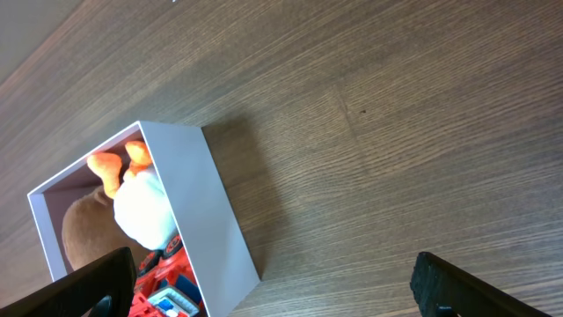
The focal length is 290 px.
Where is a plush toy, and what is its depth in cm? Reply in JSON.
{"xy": [142, 206], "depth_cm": 28.3}
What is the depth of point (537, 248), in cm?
22.7
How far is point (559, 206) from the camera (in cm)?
22.2
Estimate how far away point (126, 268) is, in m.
0.088
